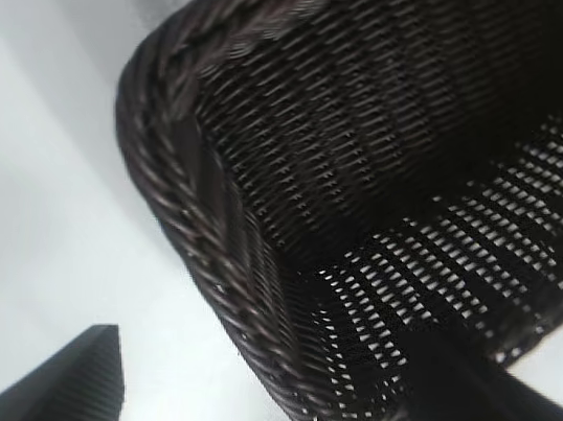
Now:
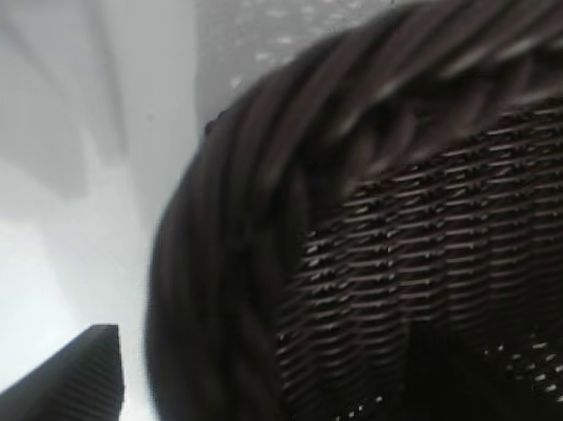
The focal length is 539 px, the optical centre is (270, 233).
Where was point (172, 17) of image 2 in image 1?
[136, 29]
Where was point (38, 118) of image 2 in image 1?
[80, 113]
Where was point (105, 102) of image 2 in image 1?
[114, 92]
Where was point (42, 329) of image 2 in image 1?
[121, 244]
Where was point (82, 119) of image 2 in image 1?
[104, 106]
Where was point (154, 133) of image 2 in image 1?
hidden
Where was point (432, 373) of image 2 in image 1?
on the gripper
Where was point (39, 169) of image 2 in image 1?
[89, 144]
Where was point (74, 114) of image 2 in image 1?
[99, 105]
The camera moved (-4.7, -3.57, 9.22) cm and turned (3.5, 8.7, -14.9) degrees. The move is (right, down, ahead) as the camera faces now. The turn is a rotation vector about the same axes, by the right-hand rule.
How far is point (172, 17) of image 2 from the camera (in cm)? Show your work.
Match in image 1: (136, 29)
Lens distortion: small
Corrected for the turn = (136, 29) rotated by (-3.5, -8.7, 14.9) degrees = (105, 19)
Shift in x = 105 - 172 = -67 px
Pixels from centre = 105 - 270 = -165 px
Depth = (focal length * move right - pixels from centre * move ahead) / shift = (539 * (-4.7) - (-165) * 9.22) / (-67) = (-2533.3 - (-1521.3)) / (-67) = -1012 / (-67) = 15.1 cm
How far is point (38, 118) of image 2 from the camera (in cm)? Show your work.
Match in image 1: (80, 113)
Lens distortion: small
Corrected for the turn = (80, 113) rotated by (-3.5, -8.7, 14.9) degrees = (23, 83)
Shift in y = 83 - 118 = -35 px
Pixels from centre = 83 - 233 = -150 px
Depth = (focal length * move down - pixels from centre * move ahead) / shift = (539 * (-3.57) - (-150) * 9.22) / (-35) = (-1924.23 - (-1383)) / (-35) = -541.23 / (-35) = 15.5 cm
